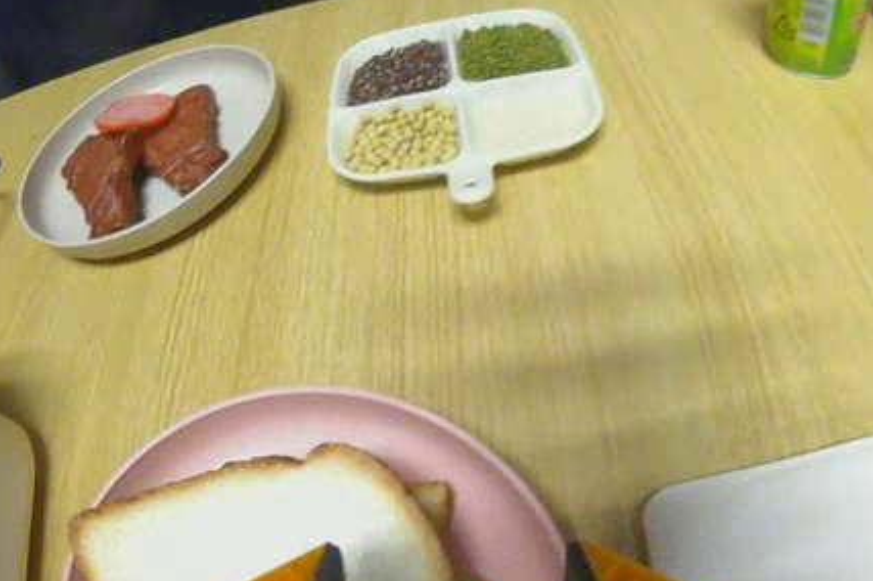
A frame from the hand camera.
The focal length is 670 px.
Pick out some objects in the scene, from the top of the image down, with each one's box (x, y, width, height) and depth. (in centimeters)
- white divided dish: [325, 8, 278, 199], 38.0 cm
- white divided dish: [16, 45, 264, 215], 45.4 cm
- brown meat piece: [143, 84, 84, 108], 40.5 cm
- brown meat piece: [61, 133, 80, 104], 39.3 cm

